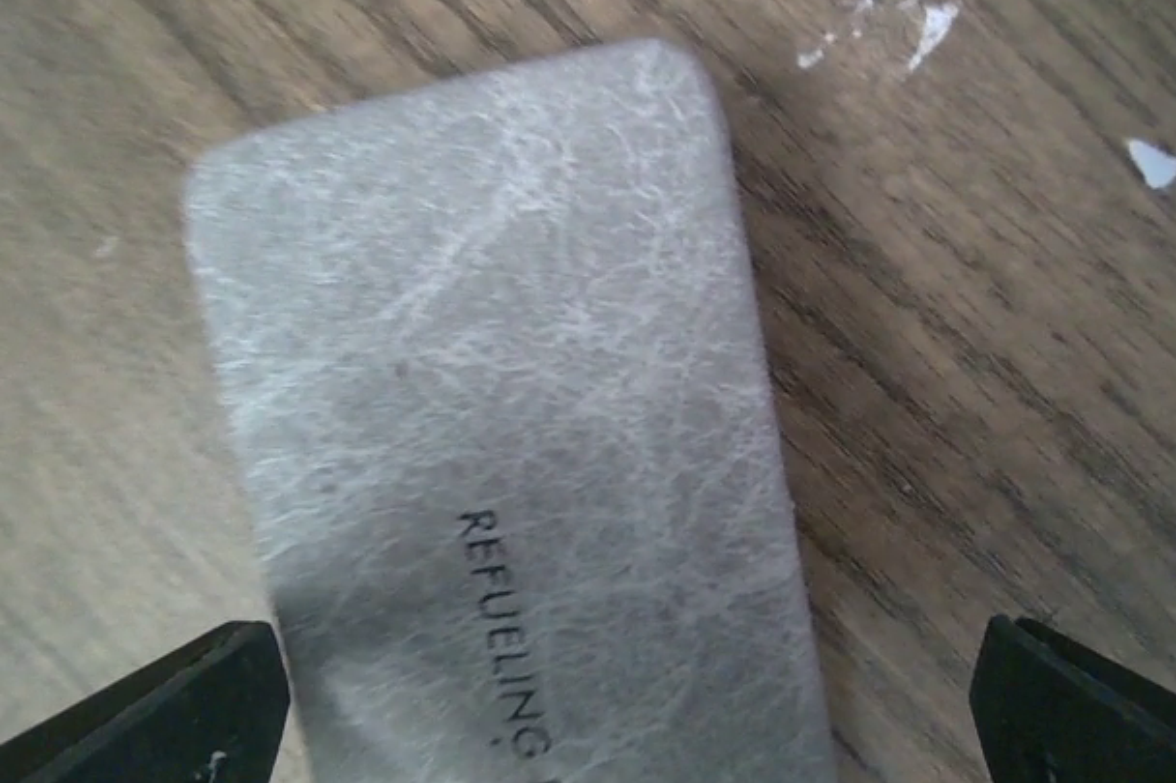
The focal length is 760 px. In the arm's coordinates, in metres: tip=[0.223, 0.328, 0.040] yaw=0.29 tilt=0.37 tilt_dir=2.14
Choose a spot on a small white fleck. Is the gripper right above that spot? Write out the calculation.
Small white fleck: at (1157, 165)
Where the gripper would land: (627, 664)
Error right in the image ≈ 0.074 m
Error up in the image ≈ 0.066 m
Image right, in the arm's axes = (cos(yaw), sin(yaw)) = (cos(0.29), sin(0.29)) = (0.958, 0.286)
Image up, in the arm's axes = (-sin(yaw), cos(yaw)) = (-0.286, 0.958)
Move = error right × image right + error up × image up = 0.074 × (0.958, 0.286) + 0.066 × (-0.286, 0.958) = (0.052, 0.084) m
Goal = tip + move = (0.223, 0.328) + (0.052, 0.084) = (0.275, 0.412) m
Distance to move = √(0.052² + 0.084²) = 0.099 m
Lined up (within 0.02 m)? 0.099 ≥ 0.02, so no
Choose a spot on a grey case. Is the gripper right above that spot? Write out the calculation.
Grey case: at (474, 285)
Where the gripper would land: (627, 664)
Error right in the image ≈ -0.016 m
Error up in the image ≈ 0.048 m
Image right, in the arm's axes = (cos(yaw), sin(yaw)) = (cos(0.29), sin(0.29)) = (0.958, 0.286)
Image up, in the arm's axes = (-sin(yaw), cos(yaw)) = (-0.286, 0.958)
Move = error right × image right + error up × image up = -0.016 × (0.958, 0.286) + 0.048 × (-0.286, 0.958) = (-0.029, 0.041) m
Goal = tip + move = (0.223, 0.328) + (-0.029, 0.041) = (0.194, 0.369) m
Distance to move = √((-0.029)² + 0.041²) = 0.050 m
Lined up (within 0.02 m)? 0.050 ≥ 0.02, so no
